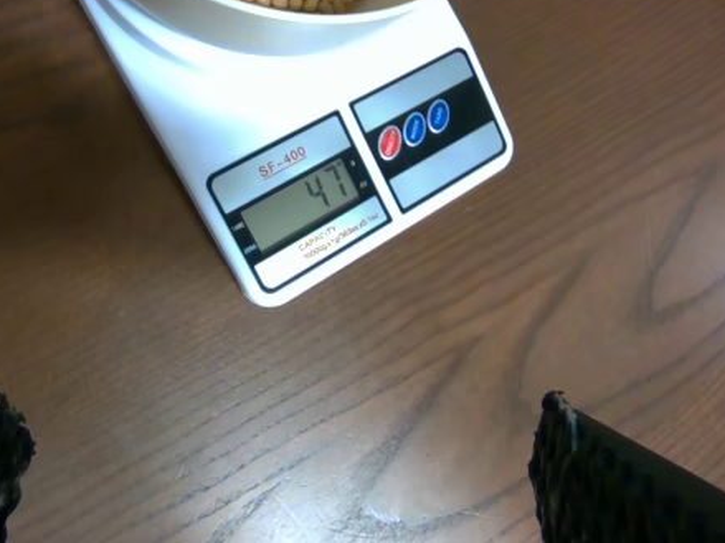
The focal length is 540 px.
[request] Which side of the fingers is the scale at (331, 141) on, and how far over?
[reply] Right by 0.020 m.
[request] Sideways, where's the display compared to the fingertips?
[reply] Right by 0.017 m.
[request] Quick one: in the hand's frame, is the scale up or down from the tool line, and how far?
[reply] Up by 0.011 m.
